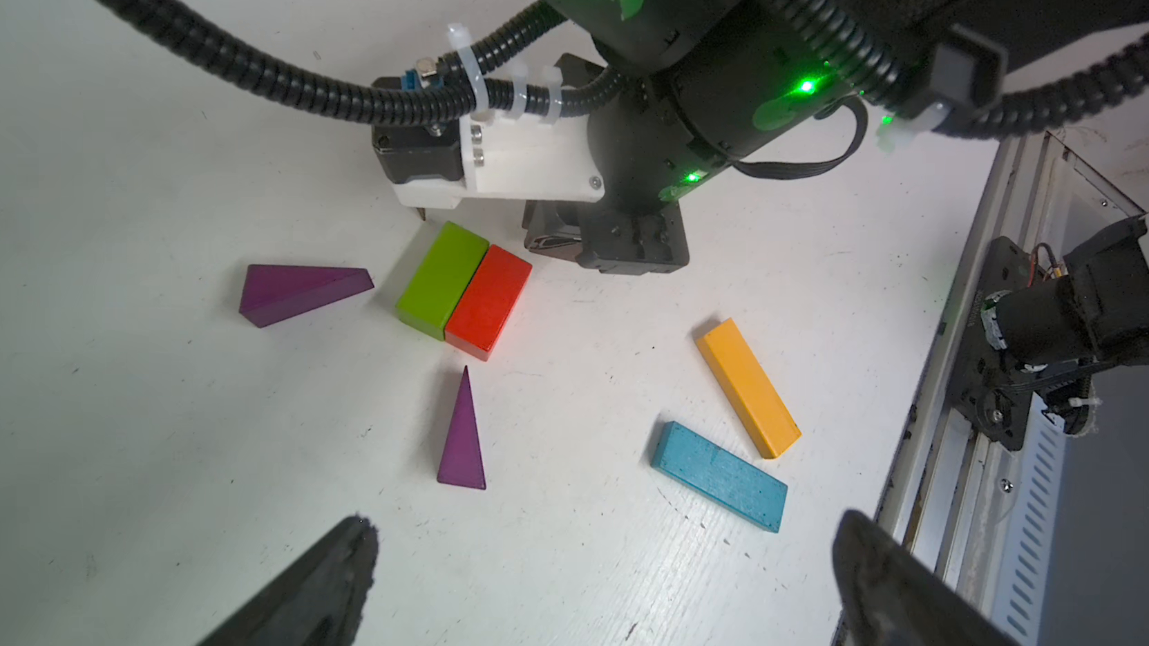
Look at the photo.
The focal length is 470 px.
Operator: In this image, is the green block at [441, 281] narrower than 6 centimeters? Format: JSON
Robot: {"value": true}
Operator: What would the green block at [441, 281] measure tip to tip? Give it in centimeters. Format: JSON
Robot: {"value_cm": 6.3}
